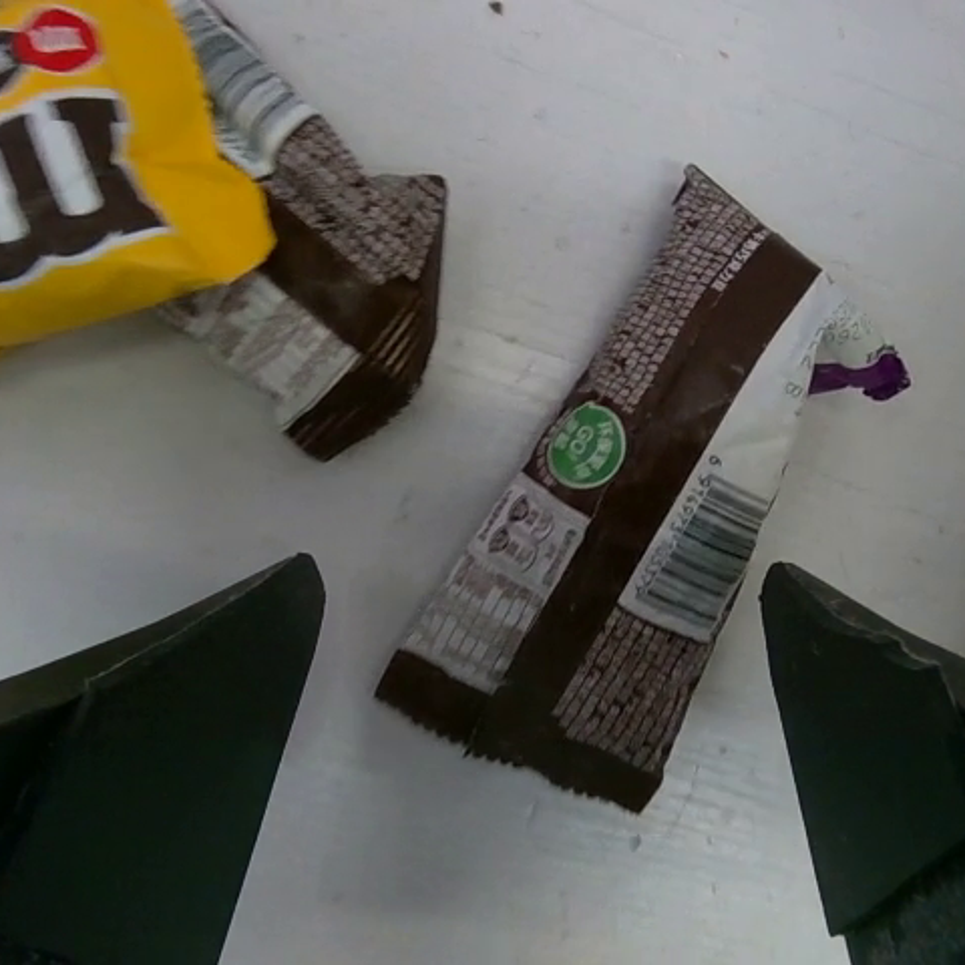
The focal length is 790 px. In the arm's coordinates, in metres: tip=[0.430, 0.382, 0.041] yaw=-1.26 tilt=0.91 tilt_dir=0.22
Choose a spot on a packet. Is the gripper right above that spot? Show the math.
Packet: at (557, 654)
Where the gripper would land: (539, 580)
Offset right in the picture ~ 0.004 m
Offset up in the picture ~ -0.015 m
Picture right, in the arm's axes = (cos(yaw), sin(yaw)) = (cos(-1.26), sin(-1.26)) = (0.306, -0.952)
Picture up, in the arm's axes = (-sin(yaw), cos(yaw)) = (0.952, 0.306)
Move = offset right * picture right + offset up * picture up = 0.004 * (0.306, -0.952) + (-0.015) * (0.952, 0.306) = (-0.013, -0.008) m
Target = tip + move = (0.430, 0.382) + (-0.013, -0.008) = (0.417, 0.374) m
Length of the move = sqrt((-0.013)**2 + (-0.008)**2) = 0.015 m
Lined up (within 0.02 m)? 0.015 < 0.02, so yes
